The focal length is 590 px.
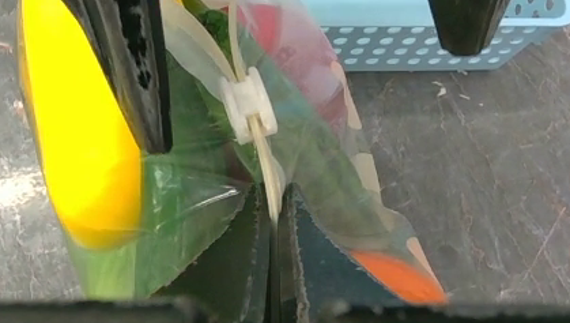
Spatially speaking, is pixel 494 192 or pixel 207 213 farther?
pixel 494 192

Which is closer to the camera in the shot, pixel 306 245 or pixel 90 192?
pixel 306 245

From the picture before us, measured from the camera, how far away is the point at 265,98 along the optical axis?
0.133 metres

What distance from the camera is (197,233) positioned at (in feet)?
0.532

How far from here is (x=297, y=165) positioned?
0.557ft

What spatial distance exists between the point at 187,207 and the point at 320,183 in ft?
0.135

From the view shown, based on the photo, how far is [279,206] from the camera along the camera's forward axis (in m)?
0.127

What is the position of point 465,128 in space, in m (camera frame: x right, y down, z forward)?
(0.129, -0.024, 0.418)

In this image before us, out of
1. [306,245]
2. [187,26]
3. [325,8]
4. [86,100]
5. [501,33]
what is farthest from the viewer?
[325,8]

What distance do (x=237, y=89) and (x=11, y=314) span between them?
105 millimetres

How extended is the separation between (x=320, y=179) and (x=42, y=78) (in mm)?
87

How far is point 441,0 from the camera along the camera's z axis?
0.144 meters

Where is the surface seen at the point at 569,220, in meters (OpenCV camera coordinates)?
(0.197, 0.040, 0.410)

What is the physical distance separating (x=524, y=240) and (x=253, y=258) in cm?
34.9

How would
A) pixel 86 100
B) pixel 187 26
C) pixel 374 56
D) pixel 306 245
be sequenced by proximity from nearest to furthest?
pixel 306 245
pixel 187 26
pixel 86 100
pixel 374 56

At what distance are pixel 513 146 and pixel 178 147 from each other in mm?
326

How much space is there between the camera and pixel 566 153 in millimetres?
425

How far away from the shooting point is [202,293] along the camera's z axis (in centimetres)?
8.3

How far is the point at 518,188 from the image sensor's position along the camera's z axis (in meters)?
0.411

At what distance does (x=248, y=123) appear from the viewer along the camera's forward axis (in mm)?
133

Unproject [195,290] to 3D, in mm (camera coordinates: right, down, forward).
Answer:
(-13, 18, 84)

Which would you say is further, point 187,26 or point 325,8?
point 325,8

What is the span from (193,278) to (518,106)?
0.393 metres
